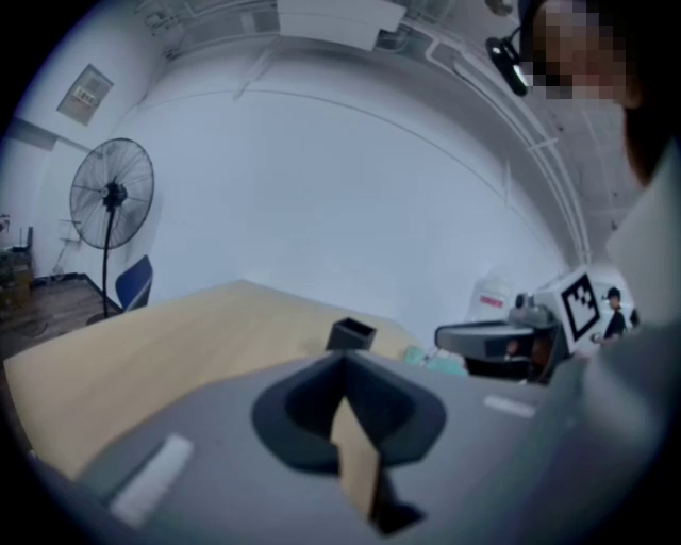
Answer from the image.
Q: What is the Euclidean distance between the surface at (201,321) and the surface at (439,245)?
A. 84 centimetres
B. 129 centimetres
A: B. 129 centimetres
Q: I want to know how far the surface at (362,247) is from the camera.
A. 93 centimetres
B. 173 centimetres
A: A. 93 centimetres
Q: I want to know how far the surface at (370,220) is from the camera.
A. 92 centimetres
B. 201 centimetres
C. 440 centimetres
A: A. 92 centimetres
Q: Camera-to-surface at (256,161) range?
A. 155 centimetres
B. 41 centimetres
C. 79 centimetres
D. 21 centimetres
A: C. 79 centimetres
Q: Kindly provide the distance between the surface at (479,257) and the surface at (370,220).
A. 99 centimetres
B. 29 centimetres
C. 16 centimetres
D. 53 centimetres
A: A. 99 centimetres
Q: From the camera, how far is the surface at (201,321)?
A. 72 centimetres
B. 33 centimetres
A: B. 33 centimetres
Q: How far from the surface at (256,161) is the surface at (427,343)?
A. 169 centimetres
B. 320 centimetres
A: A. 169 centimetres
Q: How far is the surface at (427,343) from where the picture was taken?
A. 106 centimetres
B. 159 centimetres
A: A. 106 centimetres
